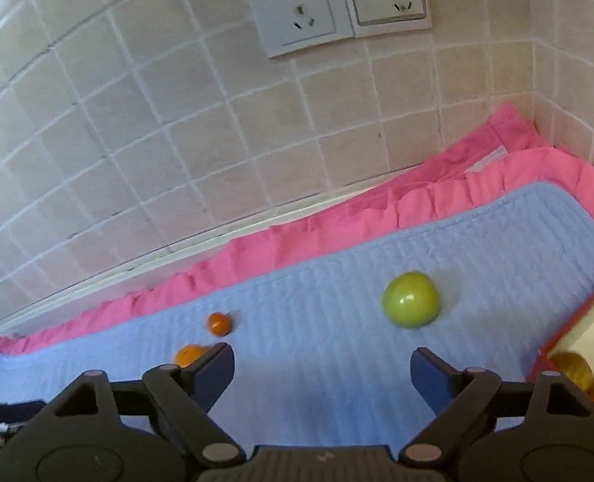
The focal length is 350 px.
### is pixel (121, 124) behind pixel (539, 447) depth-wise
Yes

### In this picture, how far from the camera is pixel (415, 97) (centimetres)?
35.1

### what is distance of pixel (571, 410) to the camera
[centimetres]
5.7

